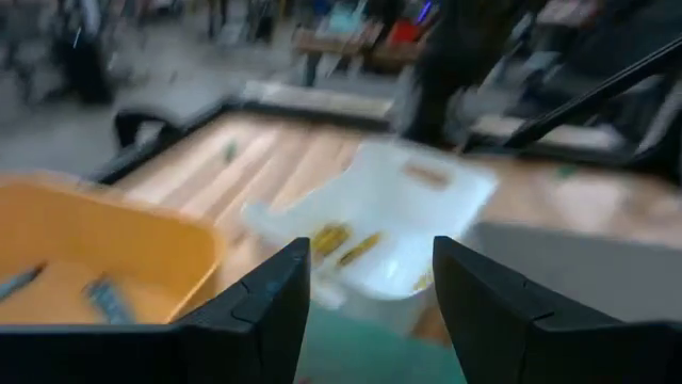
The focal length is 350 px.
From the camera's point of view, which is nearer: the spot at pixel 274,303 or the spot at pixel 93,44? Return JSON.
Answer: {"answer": "spot at pixel 274,303"}
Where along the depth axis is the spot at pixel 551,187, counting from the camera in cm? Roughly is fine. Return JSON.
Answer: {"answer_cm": 50}
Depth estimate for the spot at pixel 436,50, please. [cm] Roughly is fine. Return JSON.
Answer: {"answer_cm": 50}
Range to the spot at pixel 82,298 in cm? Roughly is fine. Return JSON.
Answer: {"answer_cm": 26}
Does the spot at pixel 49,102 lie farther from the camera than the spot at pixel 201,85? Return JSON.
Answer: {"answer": false}
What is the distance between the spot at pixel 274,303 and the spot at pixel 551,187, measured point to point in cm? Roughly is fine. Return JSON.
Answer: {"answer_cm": 53}
